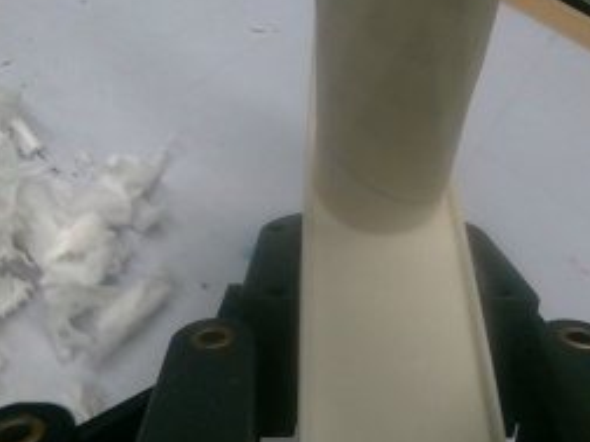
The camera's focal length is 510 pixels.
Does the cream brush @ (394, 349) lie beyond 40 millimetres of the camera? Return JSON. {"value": true}
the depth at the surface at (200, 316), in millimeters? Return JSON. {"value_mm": 167}
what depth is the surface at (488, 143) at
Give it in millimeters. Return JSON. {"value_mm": 248}
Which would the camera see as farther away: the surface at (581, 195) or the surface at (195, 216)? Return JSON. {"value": "surface at (581, 195)"}
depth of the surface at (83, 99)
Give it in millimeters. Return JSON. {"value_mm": 215}
